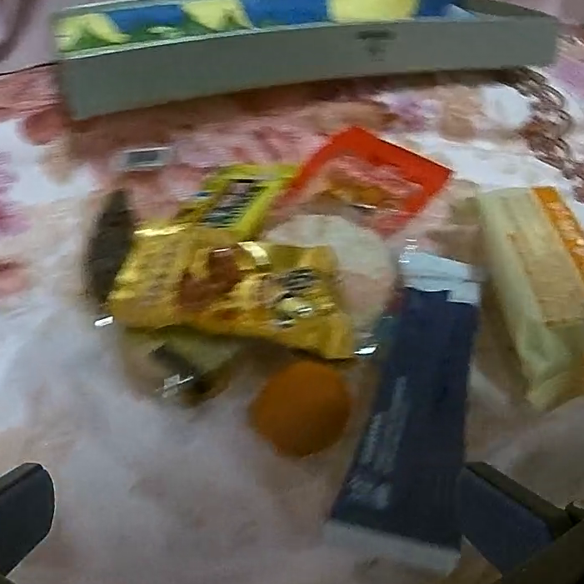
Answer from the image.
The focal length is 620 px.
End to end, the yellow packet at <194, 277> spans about 0.096 m.
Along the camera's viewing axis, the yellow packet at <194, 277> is 0.267 m out.
